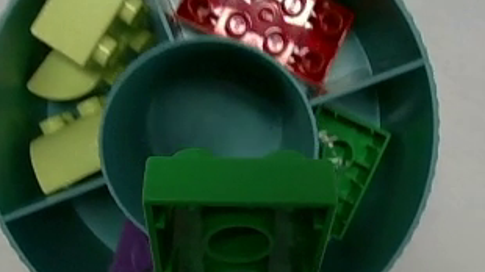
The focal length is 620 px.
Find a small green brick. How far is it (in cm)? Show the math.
Position in the image: (240, 225)
Edges: (154, 254), (323, 254)
Size in pixels = 323 − 154 = 169 px
Real size ≈ 3.0 cm
Depth = focal length × real size / size in pixels = 620 × 3.0 / 169 = 11.0 cm
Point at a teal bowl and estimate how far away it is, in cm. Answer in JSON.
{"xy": [66, 232], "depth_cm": 24.3}
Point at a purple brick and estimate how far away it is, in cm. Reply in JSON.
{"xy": [132, 264], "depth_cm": 23.1}
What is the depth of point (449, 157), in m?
0.299
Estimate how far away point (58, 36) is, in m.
0.190
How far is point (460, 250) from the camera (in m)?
0.310
